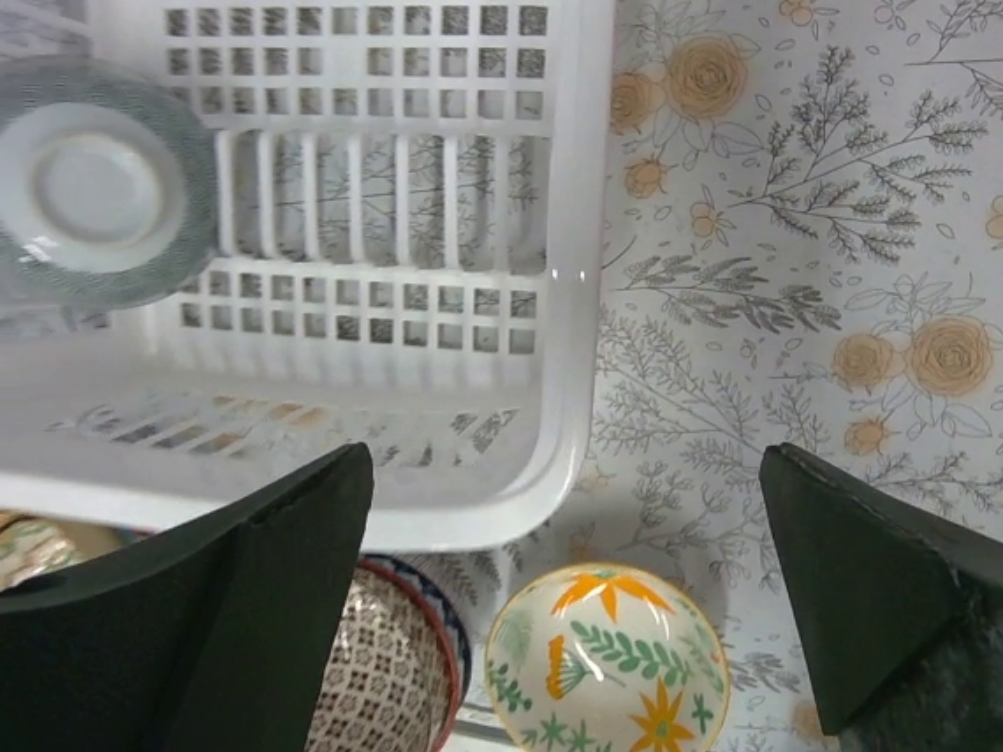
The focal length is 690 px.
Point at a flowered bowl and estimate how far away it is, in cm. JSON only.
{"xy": [607, 680], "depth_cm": 38.8}
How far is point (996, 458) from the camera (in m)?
0.342
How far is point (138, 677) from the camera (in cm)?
6.9
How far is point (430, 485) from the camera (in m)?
0.255
